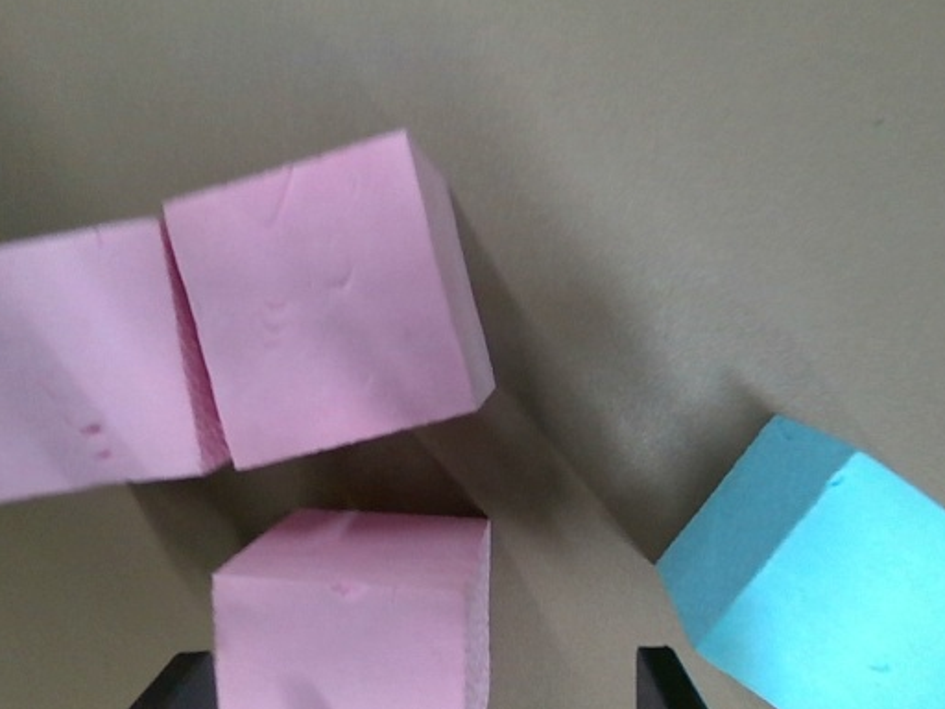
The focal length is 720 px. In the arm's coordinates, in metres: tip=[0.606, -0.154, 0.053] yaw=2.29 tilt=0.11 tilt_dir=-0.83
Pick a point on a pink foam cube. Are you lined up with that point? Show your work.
Pink foam cube: at (61, 333)
Where the gripper would land: (428, 659)
Offset right in the picture ≈ -0.086 m
Offset up in the picture ≈ 0.075 m
Picture right, in the arm's axes = (cos(yaw), sin(yaw)) = (cos(2.29), sin(2.29)) = (-0.659, 0.752)
Picture up, in the arm's axes = (-sin(yaw), cos(yaw)) = (-0.752, -0.659)
Move = offset right × picture right + offset up × picture up = -0.086 × (-0.659, 0.752) + 0.075 × (-0.752, -0.659) = (0.000, -0.114) m
Goal = tip + move = (0.606, -0.154) + (0.000, -0.114) = (0.606, -0.268) m
Length of the move = √(0.000² + (-0.114)²) = 0.114 m
Lined up (within 0.02 m)? 0.114 ≥ 0.02, so no
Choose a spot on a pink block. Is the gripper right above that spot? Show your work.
Pink block: at (353, 672)
Where the gripper would land: (428, 659)
Offset right in the picture ≈ -0.017 m
Offset up in the picture ≈ -0.003 m
Picture right, in the arm's axes = (cos(yaw), sin(yaw)) = (cos(2.29), sin(2.29)) = (-0.659, 0.752)
Picture up, in the arm's axes = (-sin(yaw), cos(yaw)) = (-0.752, -0.659)
Move = offset right × picture right + offset up × picture up = -0.017 × (-0.659, 0.752) + (-0.003) × (-0.752, -0.659) = (0.013, -0.011) m
Goal = tip + move = (0.606, -0.154) + (0.013, -0.011) = (0.619, -0.165) m
Length of the move = √(0.013² + (-0.011)²) = 0.017 m
Lined up (within 0.02 m)? 0.017 < 0.02, so yes
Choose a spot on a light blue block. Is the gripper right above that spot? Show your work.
Light blue block: at (822, 580)
Where the gripper would land: (428, 659)
Offset right in the picture ≈ 0.085 m
Offset up in the picture ≈ 0.021 m
Picture right, in the arm's axes = (cos(yaw), sin(yaw)) = (cos(2.29), sin(2.29)) = (-0.659, 0.752)
Picture up, in the arm's axes = (-sin(yaw), cos(yaw)) = (-0.752, -0.659)
Move = offset right × picture right + offset up × picture up = 0.085 × (-0.659, 0.752) + 0.021 × (-0.752, -0.659) = (-0.072, 0.050) m
Goal = tip + move = (0.606, -0.154) + (-0.072, 0.050) = (0.534, -0.104) m
Length of the move = √((-0.072)² + 0.050²) = 0.088 m
Lined up (within 0.02 m)? 0.088 ≥ 0.02, so no
